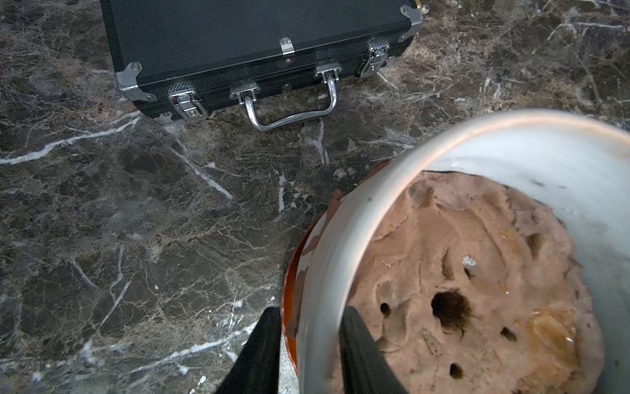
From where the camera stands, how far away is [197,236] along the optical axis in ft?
0.749

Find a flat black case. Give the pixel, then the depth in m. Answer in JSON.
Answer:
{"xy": [255, 41], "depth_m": 0.204}

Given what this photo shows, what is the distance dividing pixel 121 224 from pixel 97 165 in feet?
0.213

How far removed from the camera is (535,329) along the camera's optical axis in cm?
13.3

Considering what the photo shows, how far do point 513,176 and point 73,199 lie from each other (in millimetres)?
375

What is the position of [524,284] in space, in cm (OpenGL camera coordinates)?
(13.2, -5.4, -13.5)

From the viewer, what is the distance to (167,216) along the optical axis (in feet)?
0.750

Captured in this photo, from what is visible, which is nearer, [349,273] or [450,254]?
[349,273]

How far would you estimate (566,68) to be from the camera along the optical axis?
12.34 inches

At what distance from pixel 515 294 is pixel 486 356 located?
3.9cm

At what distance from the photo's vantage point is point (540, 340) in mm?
132

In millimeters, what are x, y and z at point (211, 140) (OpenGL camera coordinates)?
(-109, 53, -246)

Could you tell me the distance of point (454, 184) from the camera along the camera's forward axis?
140mm

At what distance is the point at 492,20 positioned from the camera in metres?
0.313

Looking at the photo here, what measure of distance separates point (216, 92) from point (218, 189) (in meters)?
0.093

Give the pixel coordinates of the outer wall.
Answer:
(302,290)

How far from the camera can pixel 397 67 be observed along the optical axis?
0.285m

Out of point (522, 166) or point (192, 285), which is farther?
point (192, 285)

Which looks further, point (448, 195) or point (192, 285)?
point (192, 285)
